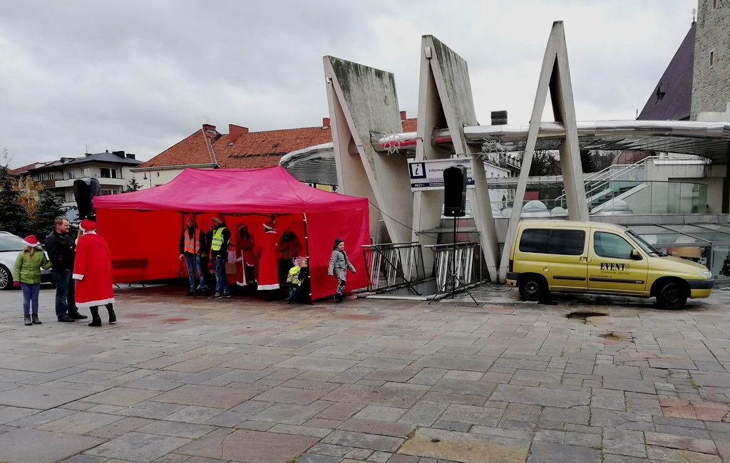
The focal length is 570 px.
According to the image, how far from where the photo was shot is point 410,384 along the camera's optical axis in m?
6.31

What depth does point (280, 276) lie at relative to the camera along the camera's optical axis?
44.9 ft

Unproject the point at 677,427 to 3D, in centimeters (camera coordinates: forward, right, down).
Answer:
(490, 266, 167)

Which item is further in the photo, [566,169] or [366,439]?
[566,169]

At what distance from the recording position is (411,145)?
18.7 m

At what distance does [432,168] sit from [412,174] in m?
0.69

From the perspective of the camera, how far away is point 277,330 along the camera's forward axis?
9.54 meters

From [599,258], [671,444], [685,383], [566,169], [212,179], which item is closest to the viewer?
[671,444]

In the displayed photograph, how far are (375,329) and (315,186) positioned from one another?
26952 millimetres

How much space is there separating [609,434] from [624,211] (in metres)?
16.4

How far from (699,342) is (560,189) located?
464 inches

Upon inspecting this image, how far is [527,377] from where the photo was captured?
6520mm

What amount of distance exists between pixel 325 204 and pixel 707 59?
3479 cm

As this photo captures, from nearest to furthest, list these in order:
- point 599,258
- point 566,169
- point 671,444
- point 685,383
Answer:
point 671,444 → point 685,383 → point 599,258 → point 566,169

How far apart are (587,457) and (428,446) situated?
1193 millimetres

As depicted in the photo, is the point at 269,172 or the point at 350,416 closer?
the point at 350,416

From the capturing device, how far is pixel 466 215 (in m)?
20.4

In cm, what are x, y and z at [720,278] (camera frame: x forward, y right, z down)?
(1762, 1090, 145)

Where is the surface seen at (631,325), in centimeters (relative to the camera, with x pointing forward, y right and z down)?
(989, 458, 161)

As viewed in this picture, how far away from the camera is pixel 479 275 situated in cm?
1736

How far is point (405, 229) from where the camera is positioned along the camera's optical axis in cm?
1980

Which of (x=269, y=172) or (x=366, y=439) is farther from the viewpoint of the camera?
(x=269, y=172)

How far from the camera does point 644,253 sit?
11.8m
